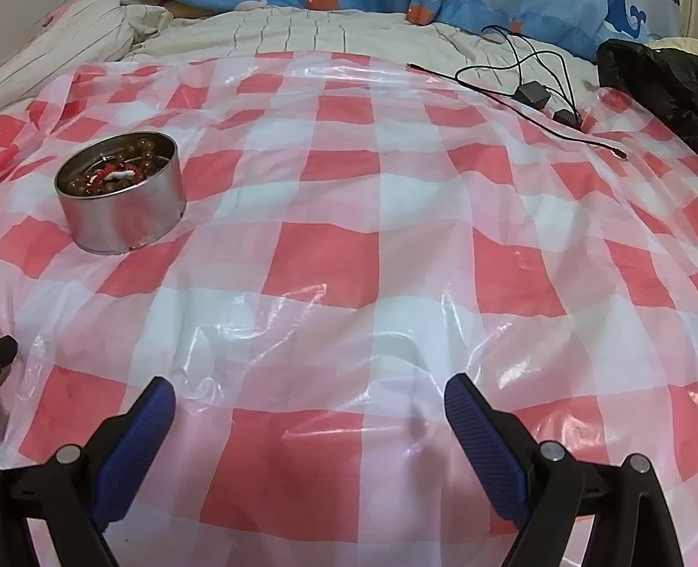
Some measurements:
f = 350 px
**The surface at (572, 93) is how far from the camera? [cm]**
Roughly 51.0 centimetres from the viewpoint.

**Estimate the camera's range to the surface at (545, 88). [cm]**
Depth: 47.9 centimetres.

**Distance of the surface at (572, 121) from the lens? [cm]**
It's roughly 43.7 centimetres from the lens.

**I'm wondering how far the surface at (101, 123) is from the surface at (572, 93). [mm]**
~788 millimetres

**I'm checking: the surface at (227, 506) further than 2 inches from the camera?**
yes

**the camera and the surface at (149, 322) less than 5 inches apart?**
no

